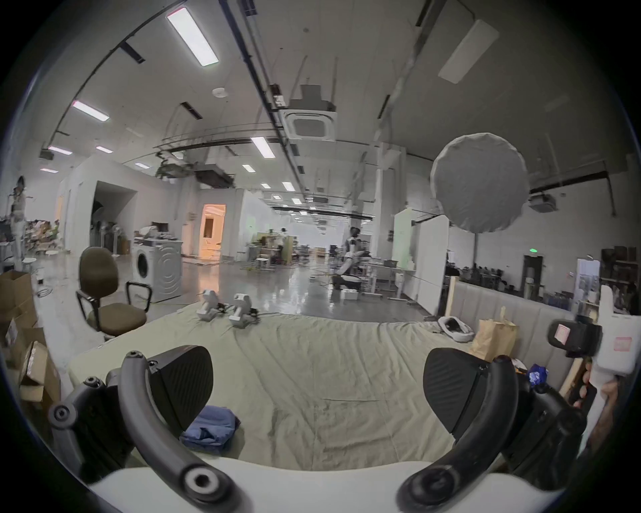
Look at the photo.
Between the surface at (286, 153) and the surface at (345, 289), what's the distance? I need it in feet. Roughly is fine. Answer: I get 14 ft.
Say whether the surface at (218, 371) sits closer to the lens than the surface at (299, 347) does. Answer: Yes.
For this image, is the surface at (236, 136) less than 30 ft away from the camera? Answer: Yes.
